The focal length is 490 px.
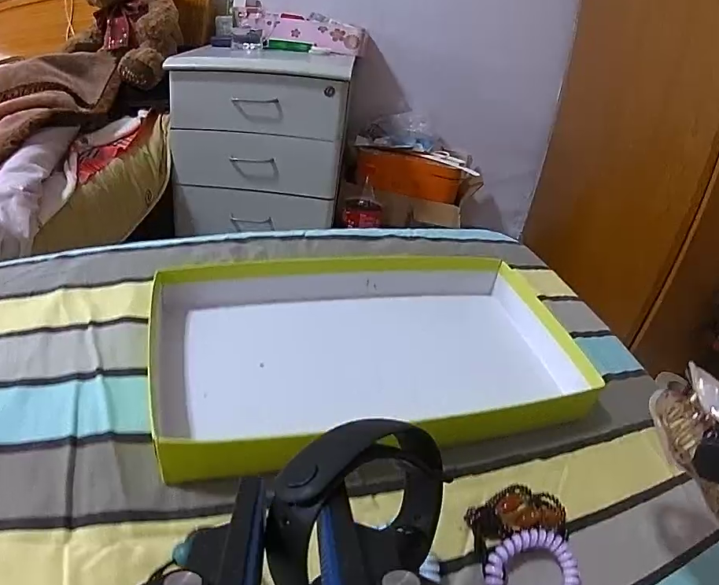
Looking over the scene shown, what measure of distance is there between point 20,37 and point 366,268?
1663mm

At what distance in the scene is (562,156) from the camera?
1279mm

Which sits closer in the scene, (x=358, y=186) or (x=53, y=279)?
(x=53, y=279)

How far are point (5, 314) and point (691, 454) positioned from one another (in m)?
0.439

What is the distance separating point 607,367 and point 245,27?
1180mm

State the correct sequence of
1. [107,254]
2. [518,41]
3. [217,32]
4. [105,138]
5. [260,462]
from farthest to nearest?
[518,41] → [217,32] → [105,138] → [107,254] → [260,462]

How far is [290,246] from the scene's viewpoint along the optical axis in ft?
1.388

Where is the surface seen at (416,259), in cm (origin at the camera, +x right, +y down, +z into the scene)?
(4.5, -2.6, 37.9)

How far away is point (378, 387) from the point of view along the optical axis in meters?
0.296

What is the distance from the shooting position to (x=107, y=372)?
10.46 inches

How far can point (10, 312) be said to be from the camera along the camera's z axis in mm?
296

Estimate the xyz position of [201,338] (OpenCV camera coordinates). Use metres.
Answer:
(-0.103, 0.029, 0.304)

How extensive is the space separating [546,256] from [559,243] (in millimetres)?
95

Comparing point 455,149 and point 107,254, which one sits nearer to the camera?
point 107,254

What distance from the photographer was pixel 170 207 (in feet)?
3.740

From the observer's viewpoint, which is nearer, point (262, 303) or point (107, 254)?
point (262, 303)

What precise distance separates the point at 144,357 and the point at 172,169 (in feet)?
2.910

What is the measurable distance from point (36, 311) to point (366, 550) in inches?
12.91

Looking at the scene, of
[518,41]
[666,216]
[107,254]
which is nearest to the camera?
[107,254]

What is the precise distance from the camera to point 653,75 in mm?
774

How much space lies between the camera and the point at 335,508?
97 mm

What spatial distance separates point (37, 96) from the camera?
0.790 m

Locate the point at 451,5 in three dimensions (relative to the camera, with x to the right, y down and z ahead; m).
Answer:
(0.298, -0.859, 1.244)
